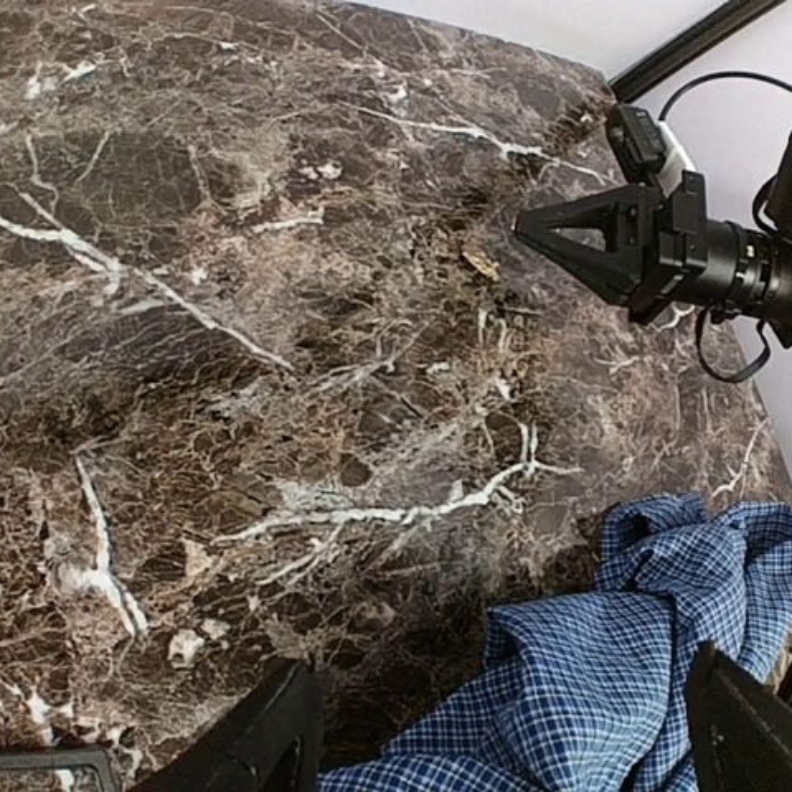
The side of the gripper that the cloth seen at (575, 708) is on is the right.
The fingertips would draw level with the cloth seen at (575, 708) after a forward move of 6.4 cm.
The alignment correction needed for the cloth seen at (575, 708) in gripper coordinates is 3.3 cm to the right and 10.2 cm down.
